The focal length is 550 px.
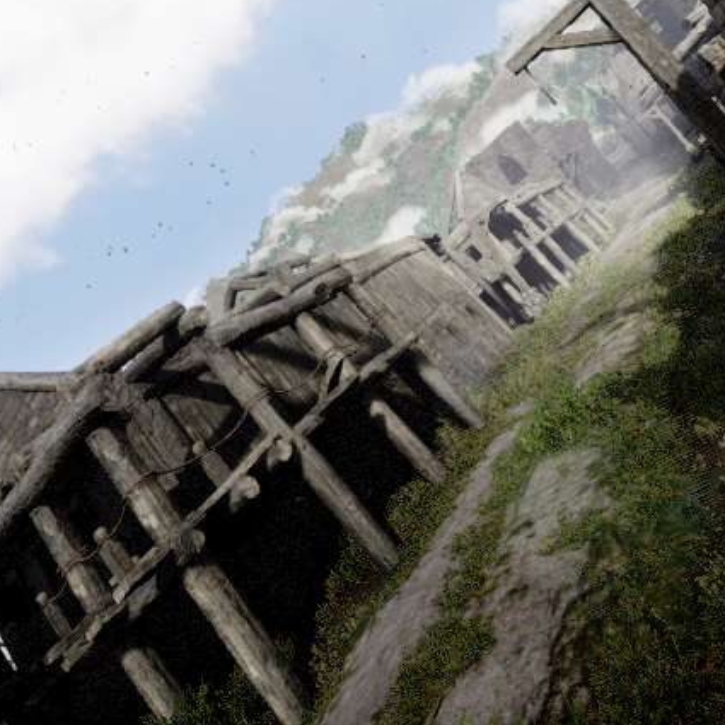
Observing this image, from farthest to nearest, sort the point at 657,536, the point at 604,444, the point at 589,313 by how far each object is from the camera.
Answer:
the point at 589,313 > the point at 604,444 > the point at 657,536

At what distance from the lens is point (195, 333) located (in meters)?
9.65

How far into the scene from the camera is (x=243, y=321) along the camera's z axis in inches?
395

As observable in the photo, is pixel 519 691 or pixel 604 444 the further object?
pixel 604 444

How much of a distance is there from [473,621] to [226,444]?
6.84 m

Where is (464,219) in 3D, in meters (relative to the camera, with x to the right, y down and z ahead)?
(5.46, -7.66, 27.77)

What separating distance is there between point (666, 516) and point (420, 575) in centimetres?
344

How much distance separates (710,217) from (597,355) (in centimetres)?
785

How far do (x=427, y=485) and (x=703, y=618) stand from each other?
7.34m

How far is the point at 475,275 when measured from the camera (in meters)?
23.6

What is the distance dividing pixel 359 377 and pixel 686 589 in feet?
22.5

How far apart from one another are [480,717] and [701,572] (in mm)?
1942

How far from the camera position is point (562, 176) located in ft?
141

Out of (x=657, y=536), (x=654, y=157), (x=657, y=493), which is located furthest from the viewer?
(x=654, y=157)

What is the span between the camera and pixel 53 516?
904 cm

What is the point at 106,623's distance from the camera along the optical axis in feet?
25.9

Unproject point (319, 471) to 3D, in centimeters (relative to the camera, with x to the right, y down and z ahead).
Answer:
(-63, 165, 897)

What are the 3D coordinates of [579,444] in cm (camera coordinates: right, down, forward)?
(284, 103, 714)

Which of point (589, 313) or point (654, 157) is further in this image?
point (654, 157)

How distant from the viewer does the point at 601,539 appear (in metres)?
5.04

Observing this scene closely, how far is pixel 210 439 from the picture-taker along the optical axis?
11035mm

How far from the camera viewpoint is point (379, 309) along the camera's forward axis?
12.9 meters

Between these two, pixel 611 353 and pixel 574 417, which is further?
pixel 611 353
